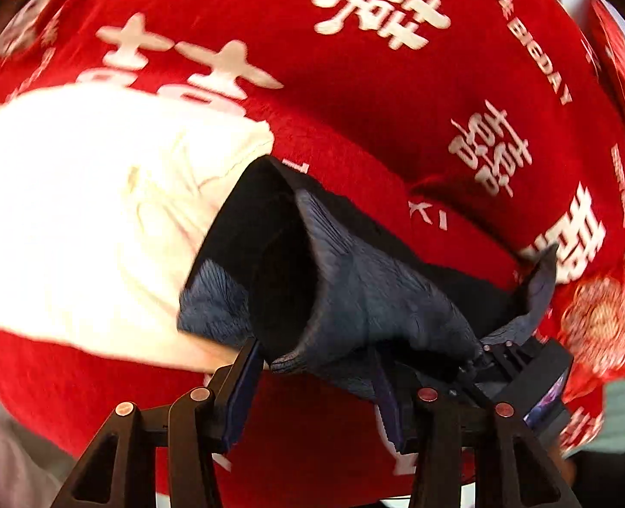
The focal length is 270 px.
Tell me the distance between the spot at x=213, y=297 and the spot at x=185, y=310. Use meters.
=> 0.025 meters
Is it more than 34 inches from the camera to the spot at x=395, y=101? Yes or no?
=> no
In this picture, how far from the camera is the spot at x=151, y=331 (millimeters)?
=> 164 millimeters
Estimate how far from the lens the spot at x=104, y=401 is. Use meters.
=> 0.130 meters
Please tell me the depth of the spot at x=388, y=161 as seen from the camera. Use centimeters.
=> 43.4 centimeters
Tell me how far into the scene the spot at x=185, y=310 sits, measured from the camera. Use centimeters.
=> 16.8 centimeters
